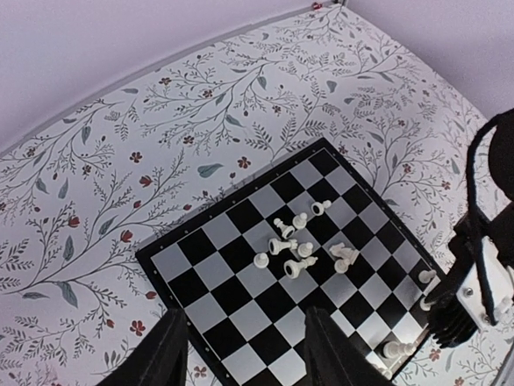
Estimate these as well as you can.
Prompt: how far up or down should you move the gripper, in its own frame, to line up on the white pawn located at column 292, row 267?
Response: Down 12.1 centimetres

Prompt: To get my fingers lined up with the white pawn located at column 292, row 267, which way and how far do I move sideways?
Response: Right 4.5 centimetres

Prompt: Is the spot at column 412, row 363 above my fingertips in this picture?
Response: No

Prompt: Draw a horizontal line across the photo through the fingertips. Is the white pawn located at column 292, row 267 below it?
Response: No

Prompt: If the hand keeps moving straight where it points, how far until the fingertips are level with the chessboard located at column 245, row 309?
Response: 12.9 centimetres

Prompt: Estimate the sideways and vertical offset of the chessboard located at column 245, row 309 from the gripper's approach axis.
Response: Left 0.1 centimetres, down 15.7 centimetres

